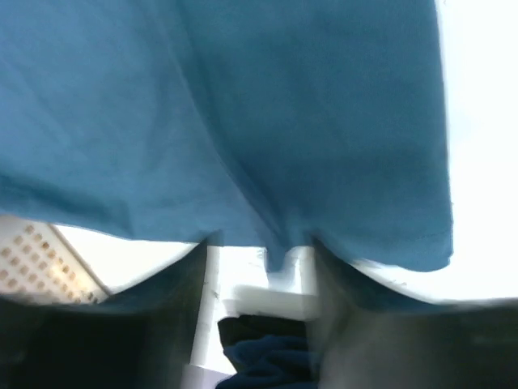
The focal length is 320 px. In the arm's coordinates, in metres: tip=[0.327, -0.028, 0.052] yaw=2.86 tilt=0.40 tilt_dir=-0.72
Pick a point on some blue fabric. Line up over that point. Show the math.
Blue fabric: pixel (267, 121)
Spot straight below the gripper: (286, 183)
Error right in the image ≈ -0.012 m
Error up in the image ≈ 0.036 m
Image right, in the arm's axes = (cos(yaw), sin(yaw)) = (cos(2.86), sin(2.86)) = (-0.961, 0.278)
Image up, in the arm's axes = (-sin(yaw), cos(yaw)) = (-0.278, -0.961)
Move = error right × image right + error up × image up = -0.012 × (-0.961, 0.278) + 0.036 × (-0.278, -0.961) = (0.002, -0.038) m
Goal = tip + move = (0.327, -0.028) + (0.002, -0.038) = (0.329, -0.066) m
Distance to move = √(0.002² + (-0.038)²) = 0.038 m
Lined up to begin with (within 0.02 m)? 0.038 ≥ 0.02, so no
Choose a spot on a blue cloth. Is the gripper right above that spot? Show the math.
Blue cloth: pixel (278, 361)
Spot straight below the gripper: (286, 183)
Error right in the image ≈ 0.016 m, ignoring height (the point only appears left of the landing spot because of the viewpoint)
Error up in the image ≈ -0.108 m
Image right, in the arm's axes = (cos(yaw), sin(yaw)) = (cos(2.86), sin(2.86)) = (-0.961, 0.278)
Image up, in the arm's axes = (-sin(yaw), cos(yaw)) = (-0.278, -0.961)
Move = error right × image right + error up × image up = 0.016 × (-0.961, 0.278) + (-0.108) × (-0.278, -0.961) = (0.015, 0.108) m
Goal = tip + move = (0.327, -0.028) + (0.015, 0.108) = (0.342, 0.080) m
Distance to move = √(0.015² + 0.108²) = 0.109 m
Lined up (within 0.02 m)? 0.109 ≥ 0.02, so no
